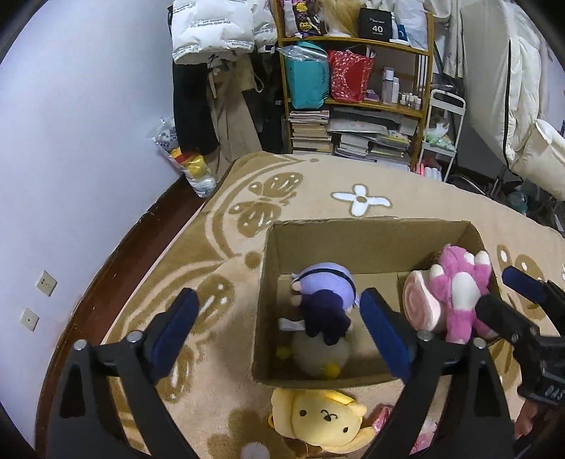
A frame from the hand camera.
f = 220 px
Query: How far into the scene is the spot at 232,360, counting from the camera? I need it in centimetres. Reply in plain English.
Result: That's 22.4 cm.
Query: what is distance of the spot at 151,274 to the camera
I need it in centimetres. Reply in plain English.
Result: 33.6 cm or so.
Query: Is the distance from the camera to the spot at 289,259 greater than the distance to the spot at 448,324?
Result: yes
